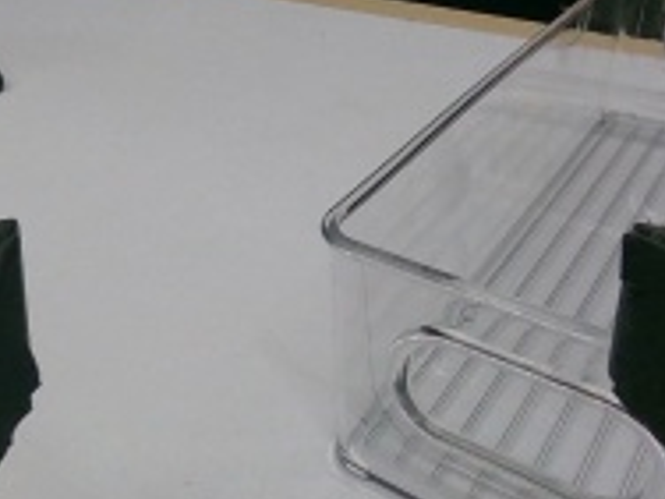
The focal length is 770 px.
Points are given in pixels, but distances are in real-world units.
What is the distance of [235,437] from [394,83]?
257mm

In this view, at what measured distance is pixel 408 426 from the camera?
0.186m

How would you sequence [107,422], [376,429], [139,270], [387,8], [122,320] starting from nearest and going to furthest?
1. [376,429]
2. [107,422]
3. [122,320]
4. [139,270]
5. [387,8]

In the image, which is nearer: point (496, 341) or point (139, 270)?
point (496, 341)

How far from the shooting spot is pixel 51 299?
26.2 centimetres

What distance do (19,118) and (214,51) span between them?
0.430 ft

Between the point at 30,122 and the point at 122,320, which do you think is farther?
the point at 30,122

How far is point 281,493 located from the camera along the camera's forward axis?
198mm

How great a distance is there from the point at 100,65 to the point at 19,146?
0.352 feet

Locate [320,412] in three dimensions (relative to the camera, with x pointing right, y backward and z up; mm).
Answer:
(-4, -221, -46)

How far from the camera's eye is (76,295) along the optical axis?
26.3 centimetres

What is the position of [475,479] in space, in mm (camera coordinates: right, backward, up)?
(33, -185, -53)

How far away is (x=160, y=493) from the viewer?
0.197 meters

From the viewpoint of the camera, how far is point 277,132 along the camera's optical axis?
0.371m

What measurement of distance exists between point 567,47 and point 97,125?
0.225 meters

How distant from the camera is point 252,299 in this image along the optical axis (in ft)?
0.864

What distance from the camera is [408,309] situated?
16.2 cm
